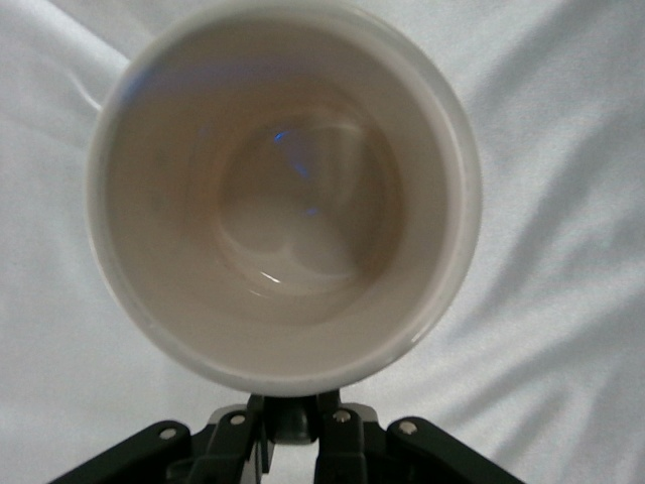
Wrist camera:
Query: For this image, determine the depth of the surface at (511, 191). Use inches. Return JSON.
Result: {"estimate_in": 7.3}
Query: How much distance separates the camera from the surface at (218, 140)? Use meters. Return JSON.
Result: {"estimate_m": 0.154}
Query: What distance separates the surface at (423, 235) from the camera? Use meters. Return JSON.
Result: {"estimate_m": 0.143}
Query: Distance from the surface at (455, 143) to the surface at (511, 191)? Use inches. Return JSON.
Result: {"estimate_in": 1.4}
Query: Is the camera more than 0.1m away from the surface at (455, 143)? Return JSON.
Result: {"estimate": true}
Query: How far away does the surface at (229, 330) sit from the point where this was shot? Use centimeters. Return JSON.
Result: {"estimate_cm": 11.4}
